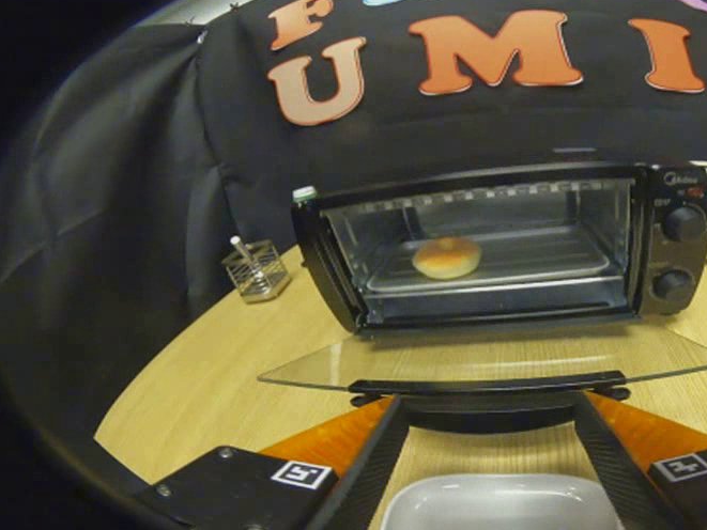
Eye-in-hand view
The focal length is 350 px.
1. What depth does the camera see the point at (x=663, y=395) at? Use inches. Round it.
Looks like 7 inches.
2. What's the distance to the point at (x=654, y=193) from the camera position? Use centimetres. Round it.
About 19 centimetres.
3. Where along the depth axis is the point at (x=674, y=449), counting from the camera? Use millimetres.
I'd say 56 millimetres.
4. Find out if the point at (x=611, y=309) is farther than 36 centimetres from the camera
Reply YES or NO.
NO
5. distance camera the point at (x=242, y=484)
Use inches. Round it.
Around 3 inches.
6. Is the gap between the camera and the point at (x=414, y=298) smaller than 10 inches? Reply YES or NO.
NO
